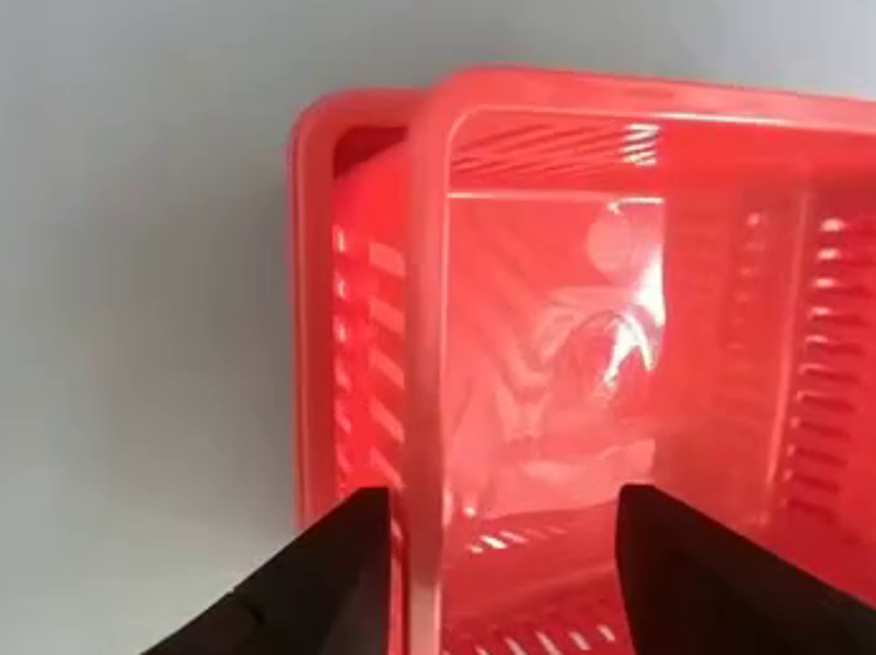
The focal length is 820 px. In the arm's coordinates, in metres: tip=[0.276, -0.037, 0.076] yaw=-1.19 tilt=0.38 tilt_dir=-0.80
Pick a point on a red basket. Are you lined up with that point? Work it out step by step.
Red basket: pixel (702, 290)
Where the gripper would land: (357, 393)
Error right in the picture ≈ 0.086 m
Error up in the picture ≈ 0.024 m
Picture right, in the arm's axes = (cos(yaw), sin(yaw)) = (cos(-1.19), sin(-1.19)) = (0.372, -0.928)
Picture up, in the arm's axes = (-sin(yaw), cos(yaw)) = (0.928, 0.372)
Move = error right × picture right + error up × picture up = 0.086 × (0.372, -0.928) + 0.024 × (0.928, 0.372) = (0.054, -0.071) m
Target = tip + move = (0.276, -0.037) + (0.054, -0.071) = (0.330, -0.108) m
Length of the move = √(0.054² + (-0.071)²) = 0.089 m
Lined up (within 0.02 m)? 0.089 ≥ 0.02, so no
